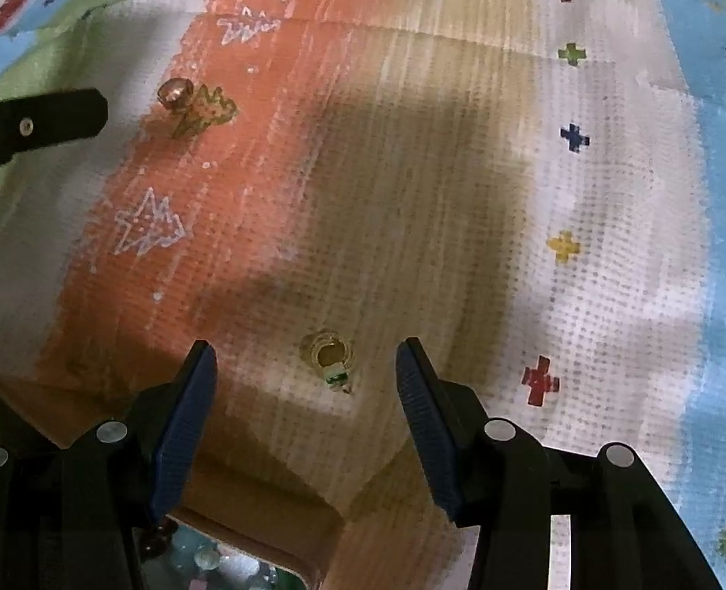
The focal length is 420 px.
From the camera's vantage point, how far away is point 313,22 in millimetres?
207

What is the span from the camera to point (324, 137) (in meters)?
0.19

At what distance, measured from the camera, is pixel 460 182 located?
180 mm

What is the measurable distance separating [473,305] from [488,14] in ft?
0.56

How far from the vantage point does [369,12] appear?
0.673 feet

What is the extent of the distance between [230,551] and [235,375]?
0.08 meters

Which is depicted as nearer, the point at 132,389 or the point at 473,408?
the point at 473,408

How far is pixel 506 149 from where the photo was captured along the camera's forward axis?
180mm

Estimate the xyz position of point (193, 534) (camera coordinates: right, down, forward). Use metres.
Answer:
(-0.067, 0.104, 0.148)

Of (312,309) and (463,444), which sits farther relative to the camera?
(312,309)

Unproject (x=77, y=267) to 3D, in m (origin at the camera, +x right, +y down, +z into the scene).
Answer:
(-0.145, -0.011, 0.180)

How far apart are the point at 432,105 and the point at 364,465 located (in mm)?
164

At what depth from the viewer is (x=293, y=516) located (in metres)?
0.13

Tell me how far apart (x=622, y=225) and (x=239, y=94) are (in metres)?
0.20

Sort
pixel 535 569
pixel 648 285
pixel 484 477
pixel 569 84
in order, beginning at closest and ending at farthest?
pixel 535 569 → pixel 484 477 → pixel 648 285 → pixel 569 84

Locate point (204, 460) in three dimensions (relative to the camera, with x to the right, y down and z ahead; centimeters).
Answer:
(-6.4, 7.1, 15.9)

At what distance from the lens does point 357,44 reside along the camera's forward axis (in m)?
0.20

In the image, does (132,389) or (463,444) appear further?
(132,389)

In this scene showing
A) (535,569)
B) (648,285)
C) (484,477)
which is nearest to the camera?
(535,569)

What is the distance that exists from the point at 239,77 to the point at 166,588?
10.39 inches

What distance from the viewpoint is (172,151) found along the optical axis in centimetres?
19.4

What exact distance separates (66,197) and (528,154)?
246mm

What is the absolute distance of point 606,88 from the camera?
0.591ft
